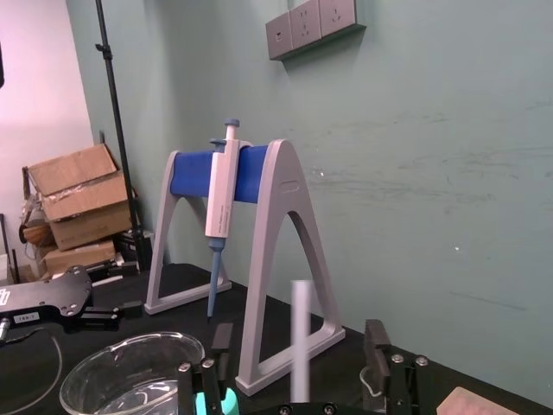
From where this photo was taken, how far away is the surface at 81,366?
About 0.25 m from the camera.

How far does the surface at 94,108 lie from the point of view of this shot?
It's 2.12 m away.

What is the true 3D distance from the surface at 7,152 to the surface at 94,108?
0.56 m

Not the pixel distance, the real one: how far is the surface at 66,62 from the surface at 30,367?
roughly 2.27 m

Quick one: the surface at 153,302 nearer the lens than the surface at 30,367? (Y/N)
N

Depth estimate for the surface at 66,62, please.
About 2.13 m.

